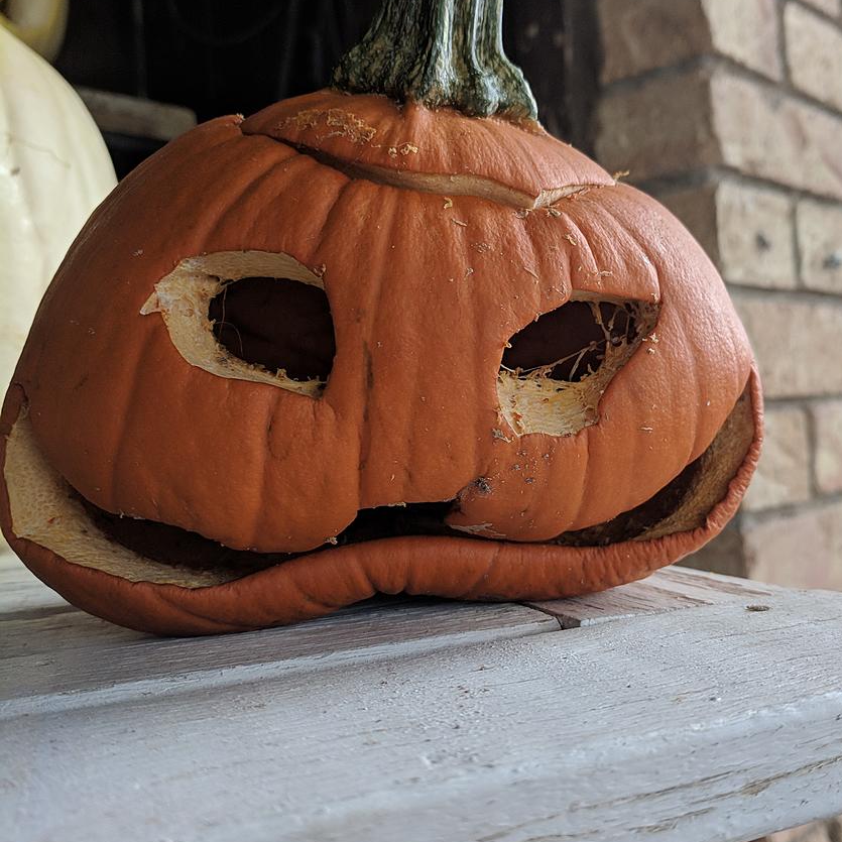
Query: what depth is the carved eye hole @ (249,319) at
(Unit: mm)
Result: 479 mm.
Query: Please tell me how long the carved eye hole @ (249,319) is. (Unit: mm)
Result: 69 mm.
